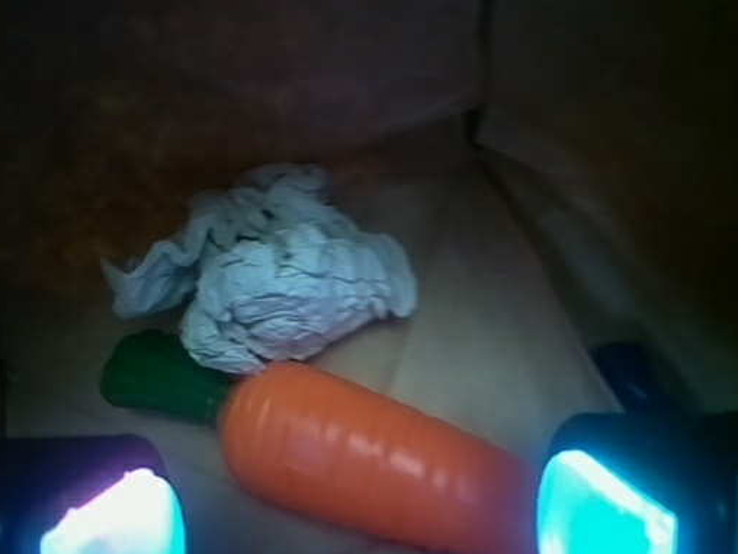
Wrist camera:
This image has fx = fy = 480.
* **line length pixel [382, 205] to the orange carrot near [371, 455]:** 7 cm
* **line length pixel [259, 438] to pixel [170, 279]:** 4 cm
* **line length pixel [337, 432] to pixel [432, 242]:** 6 cm
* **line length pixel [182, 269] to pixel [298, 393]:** 4 cm
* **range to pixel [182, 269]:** 11 cm
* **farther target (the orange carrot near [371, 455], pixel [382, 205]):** pixel [382, 205]
